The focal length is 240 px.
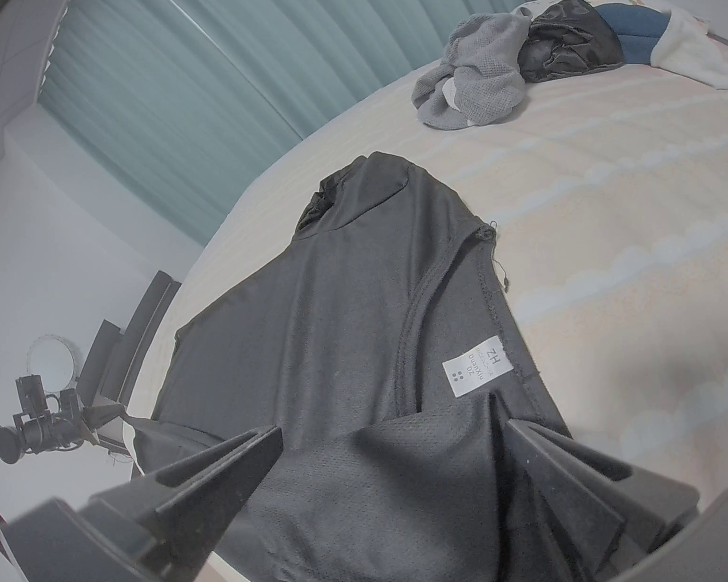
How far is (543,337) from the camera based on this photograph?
99 millimetres

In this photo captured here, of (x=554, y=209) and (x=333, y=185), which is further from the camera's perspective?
(x=333, y=185)

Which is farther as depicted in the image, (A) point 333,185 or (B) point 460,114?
(A) point 333,185

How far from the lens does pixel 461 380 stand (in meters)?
0.109

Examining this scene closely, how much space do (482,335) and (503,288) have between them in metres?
0.032

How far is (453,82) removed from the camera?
0.267m

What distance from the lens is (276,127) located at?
136.0 cm

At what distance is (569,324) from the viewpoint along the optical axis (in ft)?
0.307

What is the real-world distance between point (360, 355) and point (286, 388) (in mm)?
71

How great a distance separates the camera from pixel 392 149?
338 millimetres

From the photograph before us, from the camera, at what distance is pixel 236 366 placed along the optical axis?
24.0 centimetres

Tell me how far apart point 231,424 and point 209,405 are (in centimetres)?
6.4

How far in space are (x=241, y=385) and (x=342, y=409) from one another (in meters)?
0.133

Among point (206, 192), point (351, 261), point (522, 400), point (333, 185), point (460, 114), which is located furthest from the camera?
point (206, 192)

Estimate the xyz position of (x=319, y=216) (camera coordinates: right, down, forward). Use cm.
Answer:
(-6.2, -10.1, 33.0)

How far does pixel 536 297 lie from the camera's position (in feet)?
0.364

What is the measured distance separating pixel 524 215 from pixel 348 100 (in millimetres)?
1494

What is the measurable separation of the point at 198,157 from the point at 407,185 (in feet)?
6.653

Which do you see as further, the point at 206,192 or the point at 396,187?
the point at 206,192

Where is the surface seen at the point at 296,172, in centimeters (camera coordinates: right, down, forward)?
(-19.8, -34.1, 66.4)

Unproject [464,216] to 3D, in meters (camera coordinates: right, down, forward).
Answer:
(0.071, -0.054, 0.164)

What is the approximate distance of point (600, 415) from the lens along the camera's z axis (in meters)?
0.065

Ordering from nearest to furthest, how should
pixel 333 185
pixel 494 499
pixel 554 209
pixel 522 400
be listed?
pixel 494 499 → pixel 522 400 → pixel 554 209 → pixel 333 185
